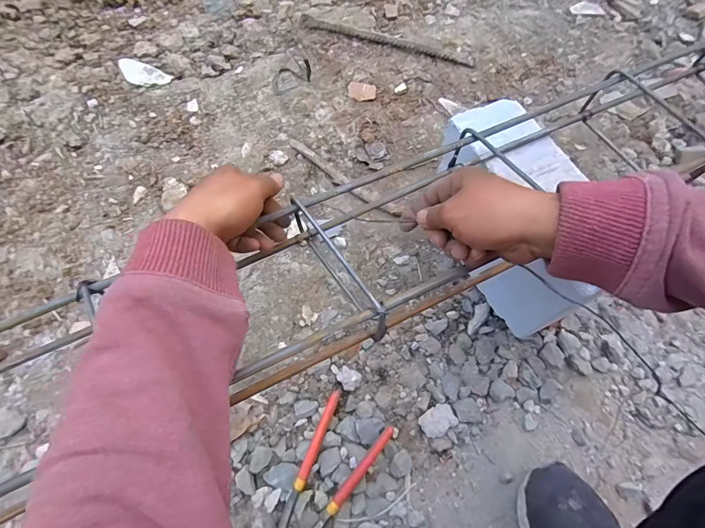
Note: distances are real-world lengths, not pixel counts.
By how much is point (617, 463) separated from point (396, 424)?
0.299 metres

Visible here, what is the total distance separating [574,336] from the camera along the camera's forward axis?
0.571 m

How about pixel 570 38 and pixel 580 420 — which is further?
pixel 570 38

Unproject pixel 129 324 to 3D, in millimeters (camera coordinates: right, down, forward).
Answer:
(-126, 34, 215)

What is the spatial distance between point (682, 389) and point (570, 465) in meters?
0.206

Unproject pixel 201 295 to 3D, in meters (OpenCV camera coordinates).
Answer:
(-0.095, 0.020, 0.241)

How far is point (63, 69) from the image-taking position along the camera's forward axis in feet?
2.531

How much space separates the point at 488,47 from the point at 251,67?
49.1 centimetres

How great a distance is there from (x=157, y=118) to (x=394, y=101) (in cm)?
44.9

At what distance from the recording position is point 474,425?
0.529m

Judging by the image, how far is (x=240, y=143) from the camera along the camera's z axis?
0.695 metres

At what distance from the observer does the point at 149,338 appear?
21.5 cm

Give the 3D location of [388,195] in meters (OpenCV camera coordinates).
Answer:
(0.062, -0.120, 0.664)

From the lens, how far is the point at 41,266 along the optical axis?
1.982 ft

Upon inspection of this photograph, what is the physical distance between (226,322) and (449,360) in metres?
0.400

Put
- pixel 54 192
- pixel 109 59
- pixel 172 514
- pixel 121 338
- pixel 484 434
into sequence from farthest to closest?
pixel 109 59 → pixel 54 192 → pixel 484 434 → pixel 121 338 → pixel 172 514

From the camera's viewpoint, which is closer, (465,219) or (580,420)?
(465,219)

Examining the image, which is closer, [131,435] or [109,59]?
[131,435]

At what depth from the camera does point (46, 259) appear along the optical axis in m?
0.609

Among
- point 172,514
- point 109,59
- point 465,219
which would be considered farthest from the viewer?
point 109,59

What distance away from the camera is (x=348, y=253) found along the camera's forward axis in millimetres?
625

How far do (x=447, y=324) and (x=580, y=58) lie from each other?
0.645m

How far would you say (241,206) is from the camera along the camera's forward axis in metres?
0.291
